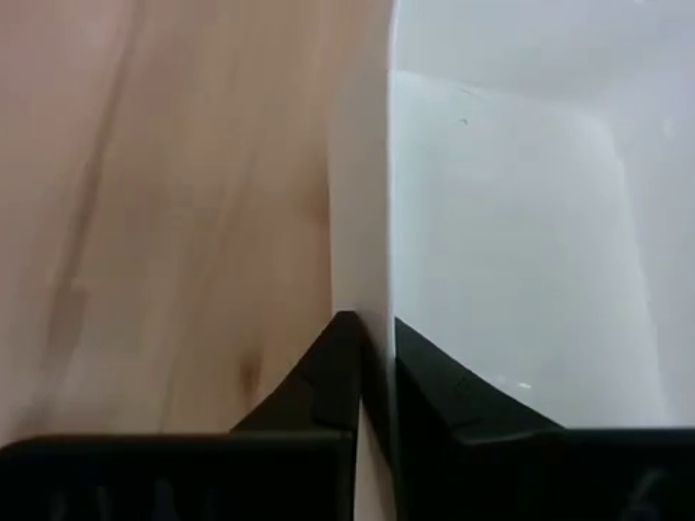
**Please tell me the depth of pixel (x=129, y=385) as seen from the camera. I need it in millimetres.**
162

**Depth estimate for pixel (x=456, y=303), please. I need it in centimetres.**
19.0

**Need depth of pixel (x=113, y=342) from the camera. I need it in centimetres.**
16.4

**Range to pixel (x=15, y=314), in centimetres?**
15.5

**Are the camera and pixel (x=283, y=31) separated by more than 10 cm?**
Yes.

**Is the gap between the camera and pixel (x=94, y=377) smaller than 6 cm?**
No.

